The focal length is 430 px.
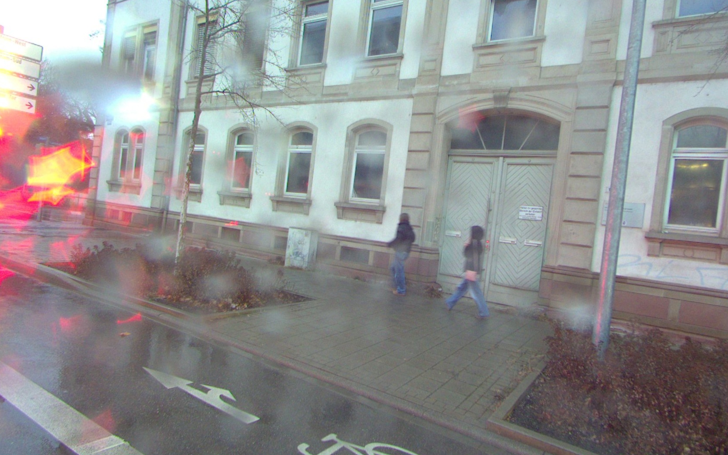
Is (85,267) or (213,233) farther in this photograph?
(213,233)

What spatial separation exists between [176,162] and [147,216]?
2240 mm

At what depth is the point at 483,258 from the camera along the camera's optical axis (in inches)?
297

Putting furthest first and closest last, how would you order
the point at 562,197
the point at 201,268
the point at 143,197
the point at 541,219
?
the point at 143,197
the point at 541,219
the point at 562,197
the point at 201,268

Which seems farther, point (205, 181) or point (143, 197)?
point (143, 197)

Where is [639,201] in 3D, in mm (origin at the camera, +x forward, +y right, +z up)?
(7532, 4964, 455)

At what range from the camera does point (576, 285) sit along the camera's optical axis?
26.2 feet

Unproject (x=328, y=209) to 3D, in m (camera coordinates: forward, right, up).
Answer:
(11.53, -0.94, 0.45)

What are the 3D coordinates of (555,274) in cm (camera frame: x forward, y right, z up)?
(821, 374, -88)

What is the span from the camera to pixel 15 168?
6854cm

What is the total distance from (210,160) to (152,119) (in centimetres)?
361

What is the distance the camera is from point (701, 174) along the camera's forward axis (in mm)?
7251

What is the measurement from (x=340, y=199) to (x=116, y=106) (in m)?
11.9

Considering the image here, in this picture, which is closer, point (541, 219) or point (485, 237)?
point (485, 237)

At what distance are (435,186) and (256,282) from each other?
450 cm

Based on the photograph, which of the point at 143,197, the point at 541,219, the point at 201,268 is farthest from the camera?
the point at 143,197

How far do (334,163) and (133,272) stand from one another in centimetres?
561

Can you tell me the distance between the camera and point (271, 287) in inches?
309

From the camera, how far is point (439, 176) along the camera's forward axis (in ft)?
32.2

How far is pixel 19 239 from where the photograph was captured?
12211 mm

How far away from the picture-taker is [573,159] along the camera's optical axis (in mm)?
8142

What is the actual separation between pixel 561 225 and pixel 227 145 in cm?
1033

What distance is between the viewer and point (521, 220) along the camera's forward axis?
913 cm
